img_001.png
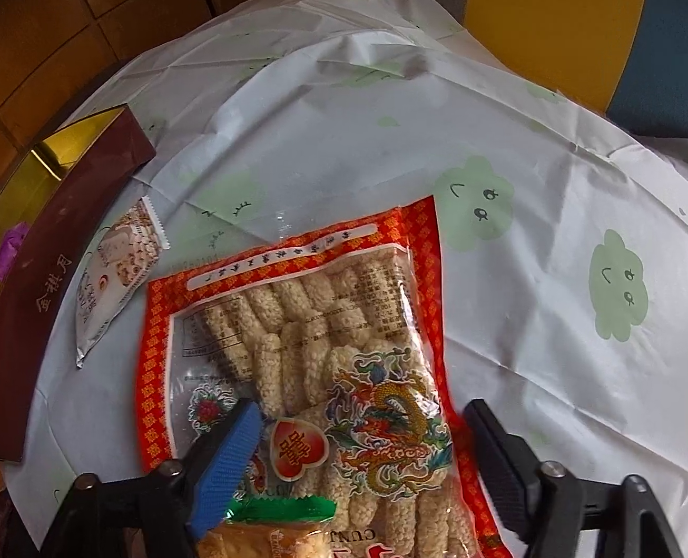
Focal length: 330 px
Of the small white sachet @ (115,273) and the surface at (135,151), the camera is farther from the surface at (135,151).
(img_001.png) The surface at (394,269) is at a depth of 12.3 centimeters.
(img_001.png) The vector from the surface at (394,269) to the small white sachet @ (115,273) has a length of 14.1 centimeters.
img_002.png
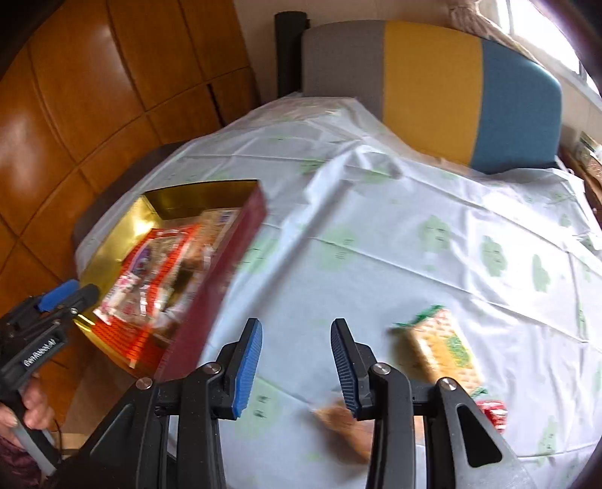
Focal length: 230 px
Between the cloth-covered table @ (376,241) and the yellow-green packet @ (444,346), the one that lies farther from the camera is the cloth-covered table.
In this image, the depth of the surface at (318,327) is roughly 21.5 centimeters.
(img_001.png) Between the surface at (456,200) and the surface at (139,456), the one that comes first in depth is the surface at (139,456).
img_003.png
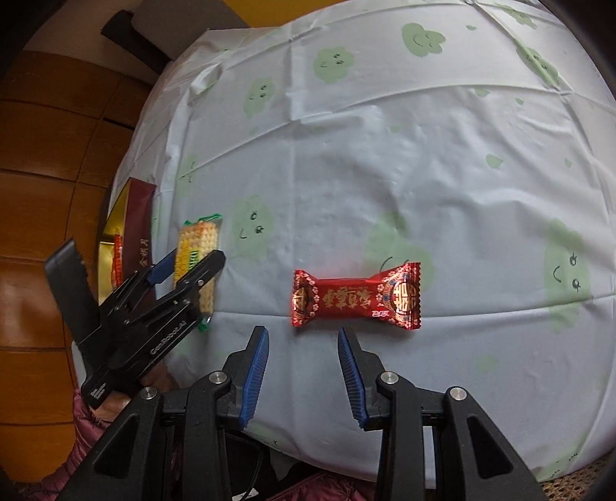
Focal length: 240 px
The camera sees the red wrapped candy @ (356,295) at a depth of 13.2 centimeters.
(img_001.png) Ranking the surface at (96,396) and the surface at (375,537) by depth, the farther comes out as the surface at (96,396).
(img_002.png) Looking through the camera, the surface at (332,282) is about 24.2 centimeters away.
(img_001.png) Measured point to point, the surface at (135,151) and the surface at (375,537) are 27.4 centimeters apart.
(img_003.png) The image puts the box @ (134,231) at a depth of 27.9 centimeters.
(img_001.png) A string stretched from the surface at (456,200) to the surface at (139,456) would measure 20.0 centimeters.
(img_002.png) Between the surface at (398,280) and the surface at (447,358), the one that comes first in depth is the surface at (447,358).
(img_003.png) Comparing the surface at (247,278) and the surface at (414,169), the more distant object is the surface at (247,278).
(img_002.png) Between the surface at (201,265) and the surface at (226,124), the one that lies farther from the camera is the surface at (226,124).
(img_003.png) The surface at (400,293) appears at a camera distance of 12.4 centimeters.
